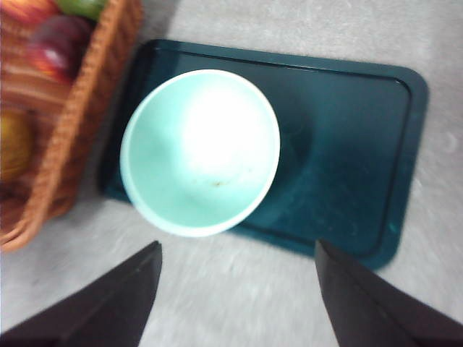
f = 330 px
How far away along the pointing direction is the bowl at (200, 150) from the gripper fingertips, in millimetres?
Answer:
174
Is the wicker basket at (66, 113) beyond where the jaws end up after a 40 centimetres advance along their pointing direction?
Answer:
no
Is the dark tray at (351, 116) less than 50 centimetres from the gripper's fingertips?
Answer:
yes
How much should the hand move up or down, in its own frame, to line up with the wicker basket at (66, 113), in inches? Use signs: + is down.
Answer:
-0.8
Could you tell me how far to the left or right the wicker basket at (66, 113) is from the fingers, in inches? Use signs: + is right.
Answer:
-5.5
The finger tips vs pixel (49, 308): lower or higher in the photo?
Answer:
higher
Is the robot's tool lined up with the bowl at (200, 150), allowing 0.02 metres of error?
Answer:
no
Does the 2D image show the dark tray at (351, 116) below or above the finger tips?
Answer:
above
